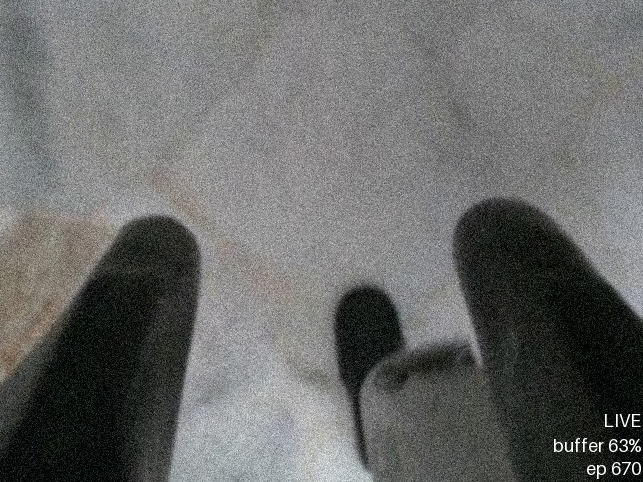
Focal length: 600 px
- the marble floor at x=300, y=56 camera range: 64.2cm.
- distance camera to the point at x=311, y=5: 64.0cm.
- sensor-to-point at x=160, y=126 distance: 64.8cm.
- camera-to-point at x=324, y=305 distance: 64.9cm.
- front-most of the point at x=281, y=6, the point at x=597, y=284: The point at x=597, y=284.
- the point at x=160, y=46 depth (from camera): 64.6cm.
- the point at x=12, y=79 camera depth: 65.2cm.
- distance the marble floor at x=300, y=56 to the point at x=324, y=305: 26.9cm.
